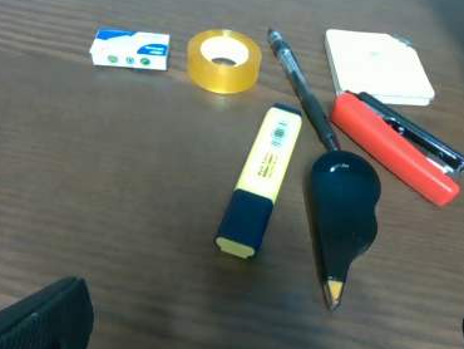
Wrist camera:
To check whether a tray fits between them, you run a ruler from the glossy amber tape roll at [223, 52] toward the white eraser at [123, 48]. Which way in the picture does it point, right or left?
left
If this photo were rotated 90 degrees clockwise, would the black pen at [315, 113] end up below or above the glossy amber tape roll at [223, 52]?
below
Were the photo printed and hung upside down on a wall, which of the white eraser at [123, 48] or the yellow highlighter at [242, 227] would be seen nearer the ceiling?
the yellow highlighter
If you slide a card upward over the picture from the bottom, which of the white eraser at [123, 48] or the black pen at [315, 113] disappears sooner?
the black pen
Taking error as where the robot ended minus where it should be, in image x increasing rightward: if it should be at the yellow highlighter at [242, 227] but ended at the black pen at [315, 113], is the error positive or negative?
positive
